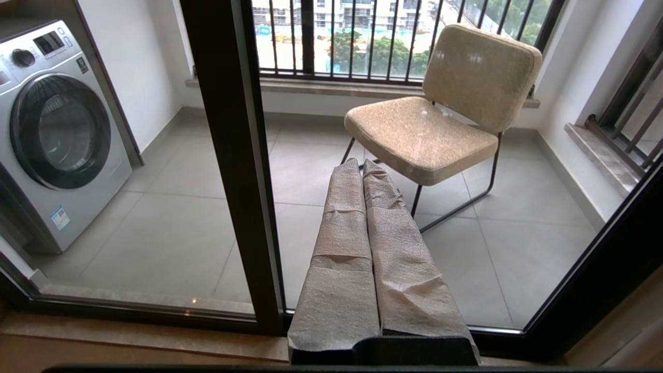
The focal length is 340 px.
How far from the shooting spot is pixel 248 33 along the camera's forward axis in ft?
1.922

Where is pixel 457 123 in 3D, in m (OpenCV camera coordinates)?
(0.579, -0.345, 1.543)

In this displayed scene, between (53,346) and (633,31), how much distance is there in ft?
8.407

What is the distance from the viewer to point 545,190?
66.31 inches

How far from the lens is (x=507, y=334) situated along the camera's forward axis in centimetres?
113.6

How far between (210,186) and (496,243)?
1.351 metres

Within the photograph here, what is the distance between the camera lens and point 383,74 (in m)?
2.027

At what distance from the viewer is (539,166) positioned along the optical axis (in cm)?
182.1

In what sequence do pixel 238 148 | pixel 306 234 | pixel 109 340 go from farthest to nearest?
pixel 306 234
pixel 109 340
pixel 238 148

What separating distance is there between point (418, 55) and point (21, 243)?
6.690ft

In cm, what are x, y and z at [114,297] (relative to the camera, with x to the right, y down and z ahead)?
(-83.1, 37.4, 128.3)

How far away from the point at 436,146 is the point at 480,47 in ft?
1.595

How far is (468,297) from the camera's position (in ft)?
4.258

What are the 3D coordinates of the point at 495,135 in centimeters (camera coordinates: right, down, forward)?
(73.0, -28.2, 149.1)

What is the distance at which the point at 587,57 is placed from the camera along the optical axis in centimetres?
164.7

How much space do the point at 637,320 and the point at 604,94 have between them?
1.302 meters

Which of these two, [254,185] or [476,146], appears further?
[476,146]

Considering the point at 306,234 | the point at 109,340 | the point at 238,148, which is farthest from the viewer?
the point at 306,234

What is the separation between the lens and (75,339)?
3.837 feet

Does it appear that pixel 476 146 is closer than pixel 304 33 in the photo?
Yes

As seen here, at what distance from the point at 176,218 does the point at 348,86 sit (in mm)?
1219

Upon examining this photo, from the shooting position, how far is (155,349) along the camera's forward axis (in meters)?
1.152

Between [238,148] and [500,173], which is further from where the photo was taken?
[500,173]
